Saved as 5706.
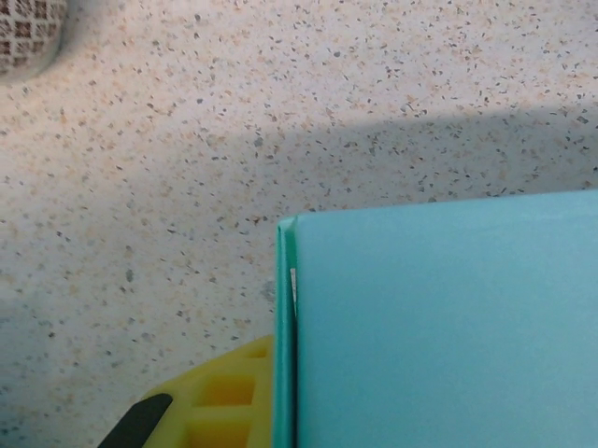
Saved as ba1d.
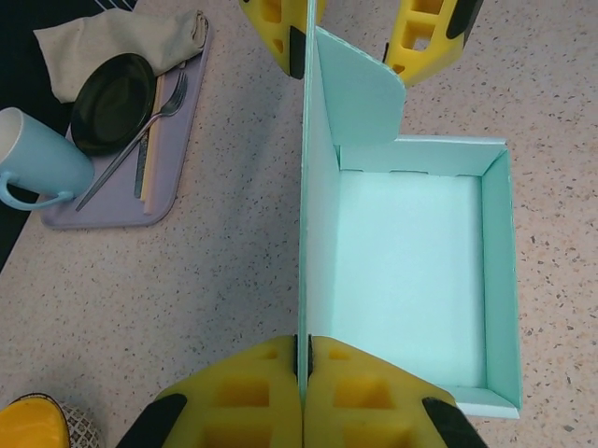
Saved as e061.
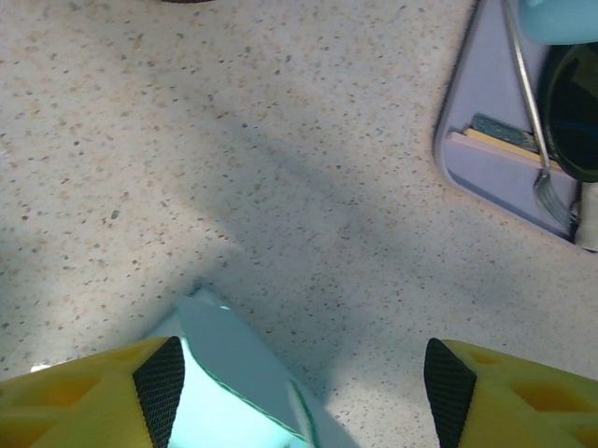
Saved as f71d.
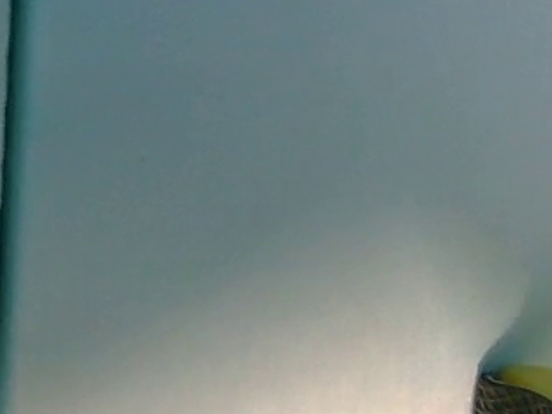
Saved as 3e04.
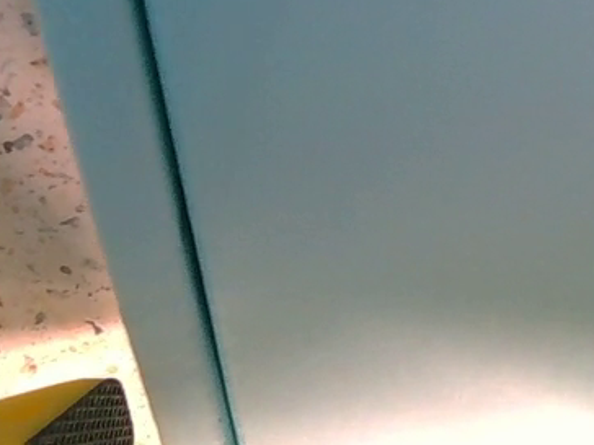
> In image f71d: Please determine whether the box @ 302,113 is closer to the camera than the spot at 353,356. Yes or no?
yes
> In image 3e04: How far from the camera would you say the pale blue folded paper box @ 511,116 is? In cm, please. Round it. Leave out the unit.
6
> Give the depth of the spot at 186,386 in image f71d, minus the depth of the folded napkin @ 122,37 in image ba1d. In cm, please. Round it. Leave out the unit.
-41
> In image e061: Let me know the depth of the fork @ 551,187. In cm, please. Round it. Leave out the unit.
37
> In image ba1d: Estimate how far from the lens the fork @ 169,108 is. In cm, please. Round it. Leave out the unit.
46
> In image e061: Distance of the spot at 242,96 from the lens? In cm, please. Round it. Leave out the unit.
22
